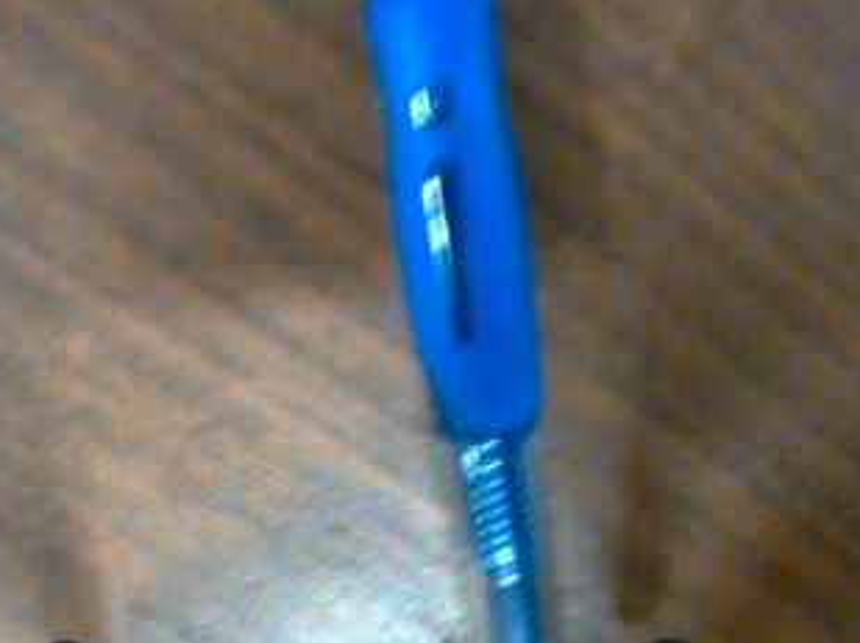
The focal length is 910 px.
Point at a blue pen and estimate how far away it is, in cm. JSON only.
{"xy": [430, 4], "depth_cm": 7.5}
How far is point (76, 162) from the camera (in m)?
0.086
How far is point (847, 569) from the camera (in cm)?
10.5
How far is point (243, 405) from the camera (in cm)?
9.5
